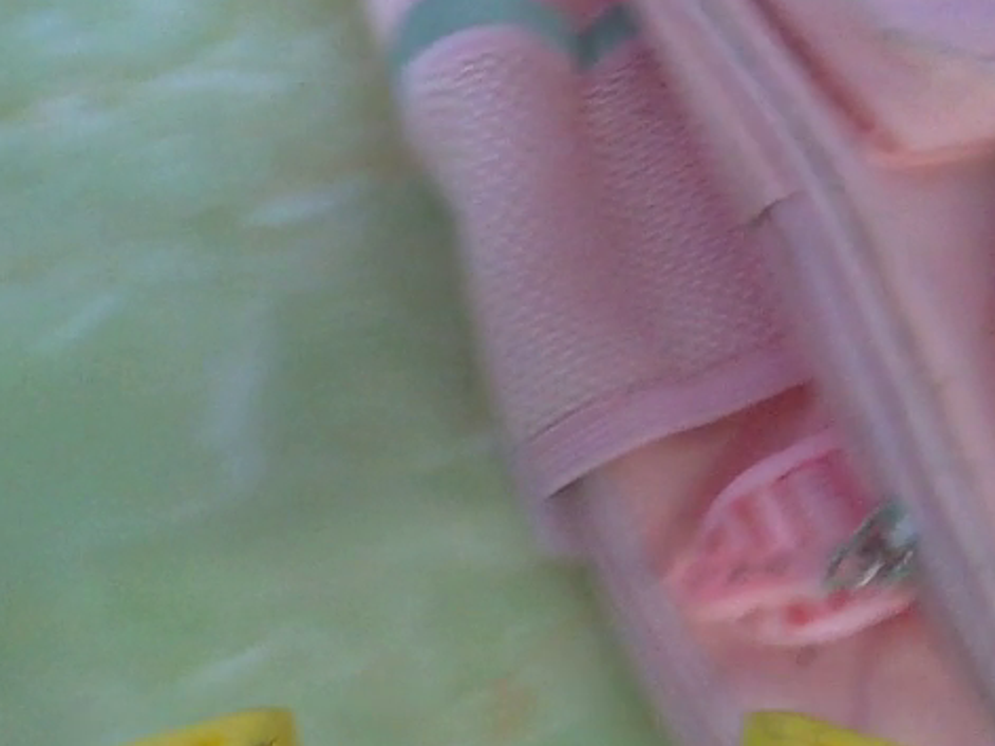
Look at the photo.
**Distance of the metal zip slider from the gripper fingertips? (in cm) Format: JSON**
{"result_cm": 7.2}

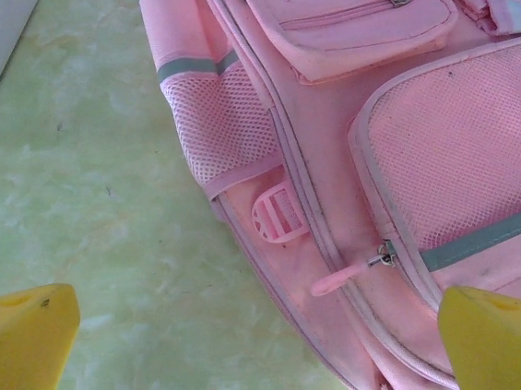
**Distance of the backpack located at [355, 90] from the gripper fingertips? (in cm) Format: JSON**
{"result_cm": 14.0}

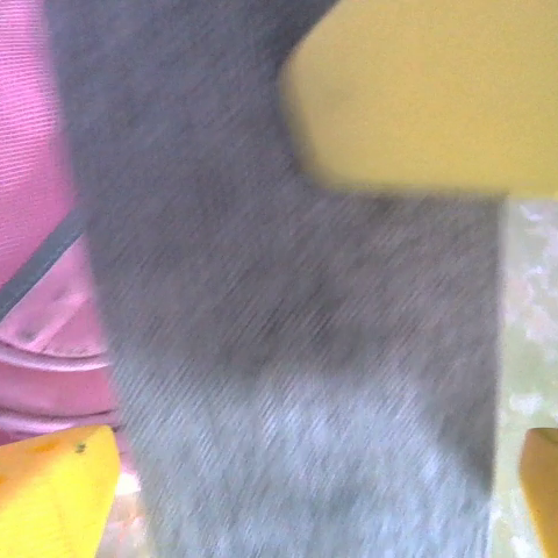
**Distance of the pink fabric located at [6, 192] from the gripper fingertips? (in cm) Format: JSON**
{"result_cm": 15.8}

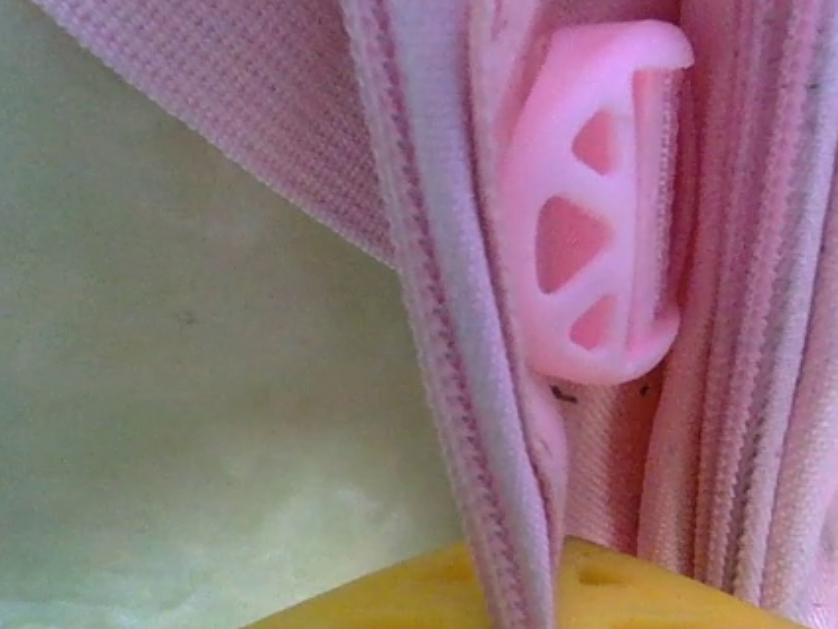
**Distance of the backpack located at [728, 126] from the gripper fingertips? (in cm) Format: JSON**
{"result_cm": 5.3}

